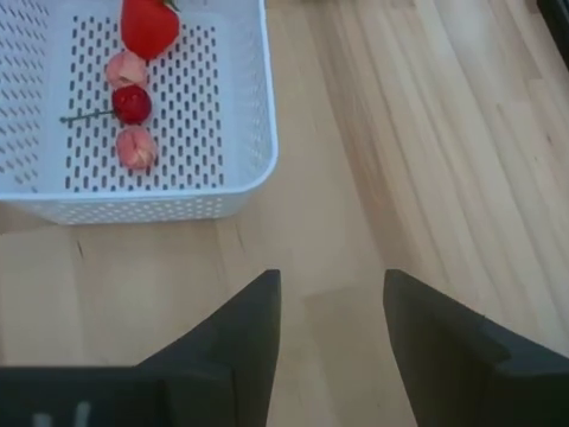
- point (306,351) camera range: 10.1 inches.
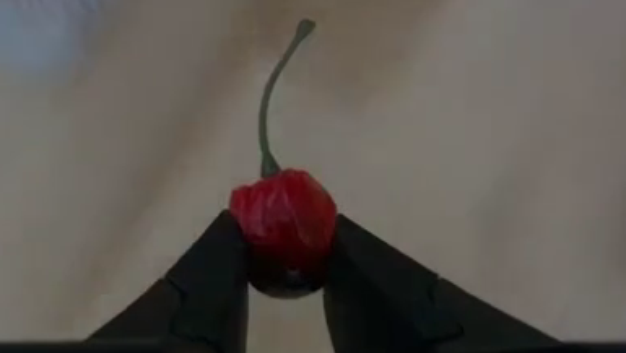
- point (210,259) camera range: 3.2 inches.
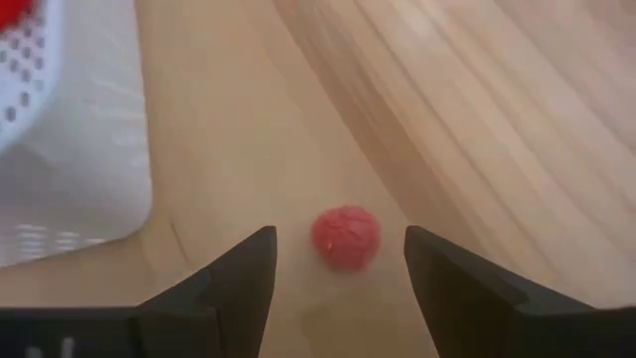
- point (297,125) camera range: 6.5 inches.
